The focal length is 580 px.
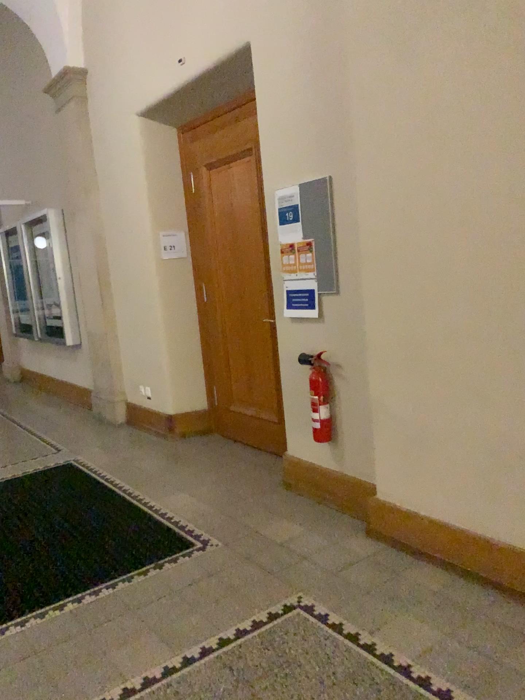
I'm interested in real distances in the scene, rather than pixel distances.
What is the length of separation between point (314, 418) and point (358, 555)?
0.84 m

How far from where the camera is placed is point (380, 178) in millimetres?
2596

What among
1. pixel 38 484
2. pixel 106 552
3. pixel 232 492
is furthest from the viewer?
pixel 38 484

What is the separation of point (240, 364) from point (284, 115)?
6.45 feet

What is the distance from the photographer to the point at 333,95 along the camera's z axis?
2.88 m

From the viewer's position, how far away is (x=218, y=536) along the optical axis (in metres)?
3.08

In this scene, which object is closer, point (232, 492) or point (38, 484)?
point (232, 492)

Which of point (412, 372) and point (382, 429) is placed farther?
point (382, 429)

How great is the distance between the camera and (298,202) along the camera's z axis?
3.21 meters

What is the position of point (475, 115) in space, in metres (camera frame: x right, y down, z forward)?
(0.80, -0.84, 2.16)

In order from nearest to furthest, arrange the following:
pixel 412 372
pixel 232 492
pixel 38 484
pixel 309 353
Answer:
pixel 412 372 < pixel 309 353 < pixel 232 492 < pixel 38 484

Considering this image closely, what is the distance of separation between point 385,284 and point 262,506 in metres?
1.56

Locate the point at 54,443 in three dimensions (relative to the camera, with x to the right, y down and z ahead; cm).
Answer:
(-177, 86, 498)

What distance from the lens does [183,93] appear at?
410 centimetres

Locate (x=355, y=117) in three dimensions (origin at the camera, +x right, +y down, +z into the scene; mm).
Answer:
(431, -1029, 2666)

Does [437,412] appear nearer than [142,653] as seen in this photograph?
No

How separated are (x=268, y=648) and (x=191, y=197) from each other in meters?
3.59

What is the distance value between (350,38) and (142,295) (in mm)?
2886

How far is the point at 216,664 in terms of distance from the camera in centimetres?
208

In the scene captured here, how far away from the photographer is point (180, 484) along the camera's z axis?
153 inches

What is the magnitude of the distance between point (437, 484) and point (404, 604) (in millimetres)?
528

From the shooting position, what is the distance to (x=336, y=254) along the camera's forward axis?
3.08 m

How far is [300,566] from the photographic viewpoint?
270 cm
